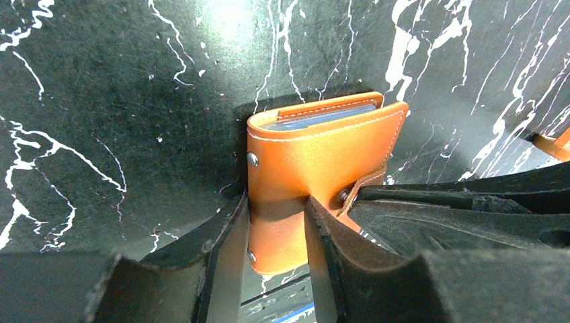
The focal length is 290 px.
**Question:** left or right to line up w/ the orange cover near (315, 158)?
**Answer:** Right.

